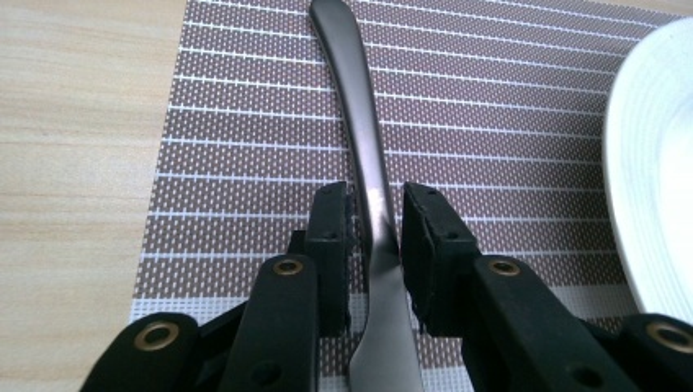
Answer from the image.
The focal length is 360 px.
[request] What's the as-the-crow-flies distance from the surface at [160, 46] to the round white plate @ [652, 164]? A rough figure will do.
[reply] 0.18 metres
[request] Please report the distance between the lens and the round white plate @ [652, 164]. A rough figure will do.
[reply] 0.12 metres
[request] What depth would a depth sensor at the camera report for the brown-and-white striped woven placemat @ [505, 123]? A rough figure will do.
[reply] 0.15 metres
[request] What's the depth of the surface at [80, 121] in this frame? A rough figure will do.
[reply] 0.11 metres
